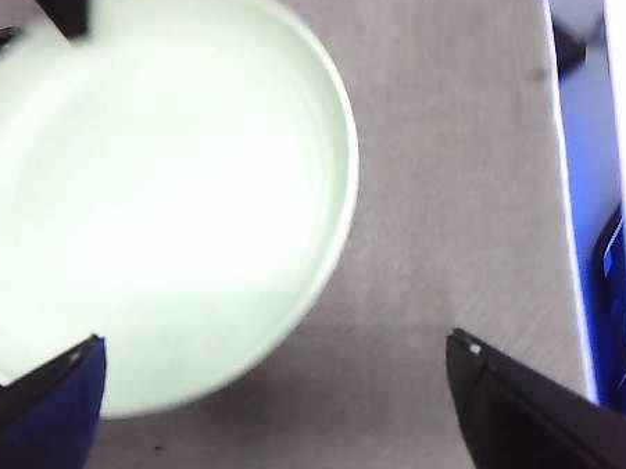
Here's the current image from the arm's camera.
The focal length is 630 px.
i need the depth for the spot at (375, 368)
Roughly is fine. roughly 14 in
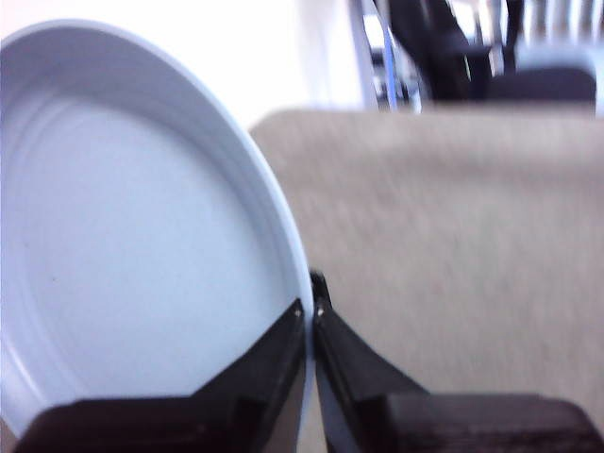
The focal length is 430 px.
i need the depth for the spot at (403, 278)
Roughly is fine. roughly 22 in
